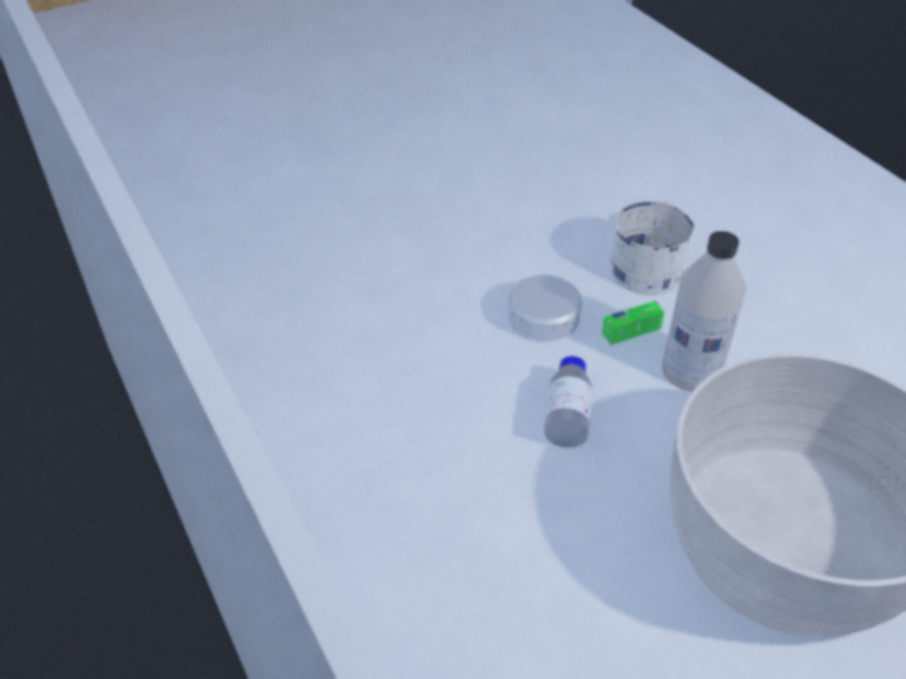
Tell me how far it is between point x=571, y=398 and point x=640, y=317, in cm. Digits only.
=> 16.5
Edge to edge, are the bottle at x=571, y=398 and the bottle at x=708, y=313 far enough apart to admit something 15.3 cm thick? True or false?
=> false
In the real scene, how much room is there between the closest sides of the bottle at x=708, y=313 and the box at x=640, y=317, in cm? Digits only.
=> 3.6
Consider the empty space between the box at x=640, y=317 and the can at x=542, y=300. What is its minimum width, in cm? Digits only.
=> 2.7
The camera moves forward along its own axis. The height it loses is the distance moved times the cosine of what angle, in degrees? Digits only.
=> 45
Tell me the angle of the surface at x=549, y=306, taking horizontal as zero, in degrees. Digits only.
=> 0
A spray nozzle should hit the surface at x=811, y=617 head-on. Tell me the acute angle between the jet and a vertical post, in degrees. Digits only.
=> 82
